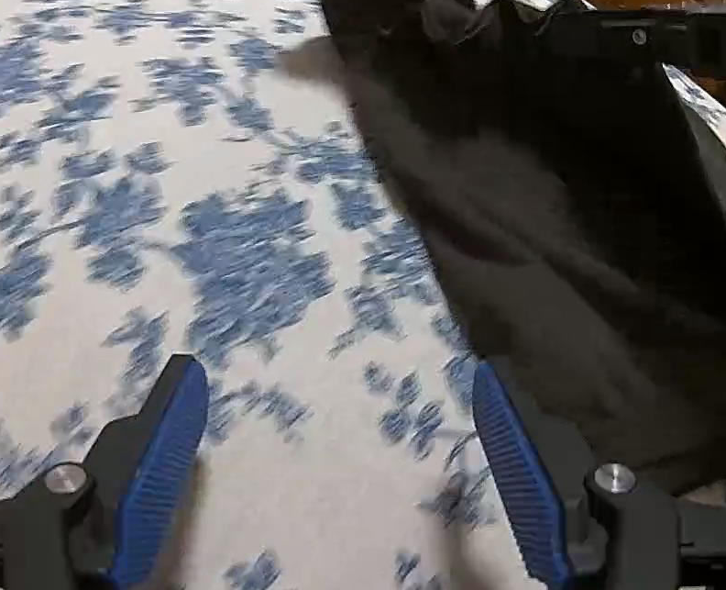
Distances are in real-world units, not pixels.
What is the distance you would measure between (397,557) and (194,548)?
0.048 meters

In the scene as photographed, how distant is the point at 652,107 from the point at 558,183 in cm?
4.8

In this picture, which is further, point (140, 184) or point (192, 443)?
point (140, 184)

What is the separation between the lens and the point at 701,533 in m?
0.071

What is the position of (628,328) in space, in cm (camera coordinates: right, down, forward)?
(8.9, 1.3, 17.6)

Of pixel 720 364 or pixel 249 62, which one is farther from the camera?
pixel 249 62

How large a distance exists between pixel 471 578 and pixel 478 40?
0.627 feet

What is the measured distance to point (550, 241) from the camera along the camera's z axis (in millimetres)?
191

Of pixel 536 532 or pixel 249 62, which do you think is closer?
pixel 536 532

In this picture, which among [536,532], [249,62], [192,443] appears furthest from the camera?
[249,62]

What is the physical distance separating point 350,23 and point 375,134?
72mm

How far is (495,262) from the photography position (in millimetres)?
185

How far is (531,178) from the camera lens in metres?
0.210

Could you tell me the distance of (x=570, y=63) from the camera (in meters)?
0.190

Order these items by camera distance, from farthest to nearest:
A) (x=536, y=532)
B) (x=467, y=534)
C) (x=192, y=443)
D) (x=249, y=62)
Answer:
(x=249, y=62) > (x=467, y=534) > (x=192, y=443) > (x=536, y=532)

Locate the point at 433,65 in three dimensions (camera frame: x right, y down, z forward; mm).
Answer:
(31, -99, 231)

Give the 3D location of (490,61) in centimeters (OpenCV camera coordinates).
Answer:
(5.3, -9.3, 21.0)

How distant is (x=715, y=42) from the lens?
0.344ft

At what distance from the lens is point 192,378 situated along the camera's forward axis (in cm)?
11.3

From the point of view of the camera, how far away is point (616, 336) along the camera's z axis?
0.174 metres

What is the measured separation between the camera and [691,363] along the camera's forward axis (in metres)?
0.168

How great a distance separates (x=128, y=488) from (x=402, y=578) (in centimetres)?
7.5

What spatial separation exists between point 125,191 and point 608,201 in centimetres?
18.1
